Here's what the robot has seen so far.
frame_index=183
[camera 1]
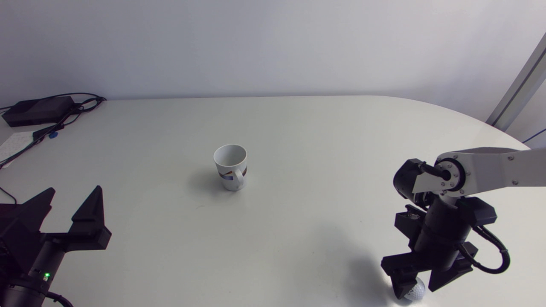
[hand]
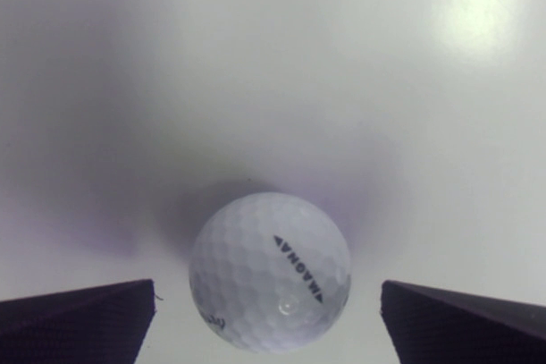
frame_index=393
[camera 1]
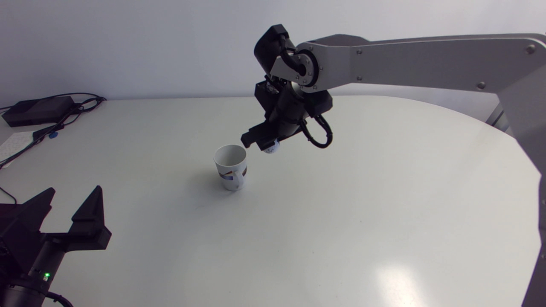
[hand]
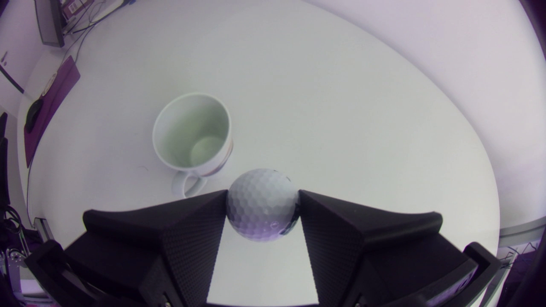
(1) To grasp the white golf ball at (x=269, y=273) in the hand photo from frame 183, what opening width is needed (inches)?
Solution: 1.6
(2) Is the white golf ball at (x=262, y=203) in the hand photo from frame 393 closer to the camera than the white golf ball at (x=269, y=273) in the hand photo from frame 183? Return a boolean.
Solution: false
